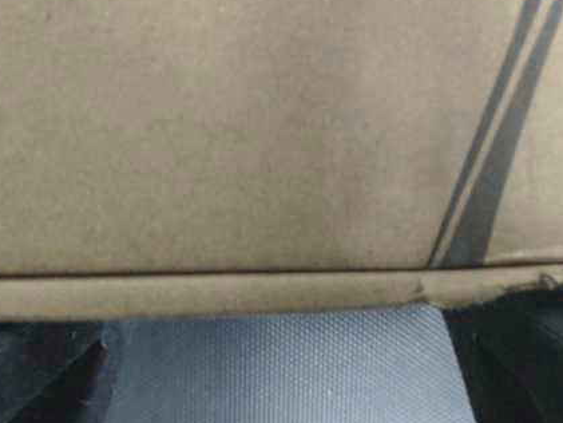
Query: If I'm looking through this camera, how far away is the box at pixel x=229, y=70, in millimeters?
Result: ~109 mm
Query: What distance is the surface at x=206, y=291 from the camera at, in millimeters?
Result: ~108 mm
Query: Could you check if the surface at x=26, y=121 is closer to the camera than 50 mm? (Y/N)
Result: N
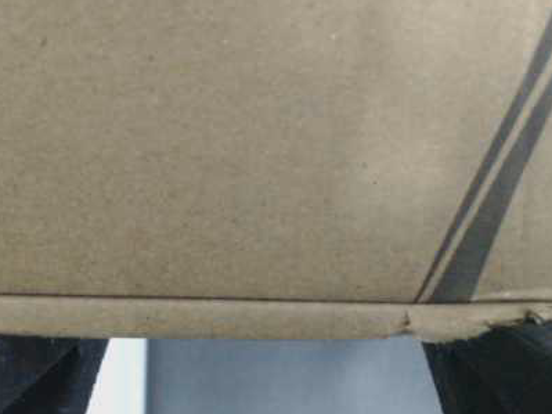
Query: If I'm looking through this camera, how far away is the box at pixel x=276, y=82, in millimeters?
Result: ~109 mm
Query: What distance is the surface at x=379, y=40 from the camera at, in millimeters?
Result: ~109 mm
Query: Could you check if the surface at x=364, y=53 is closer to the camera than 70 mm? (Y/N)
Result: N
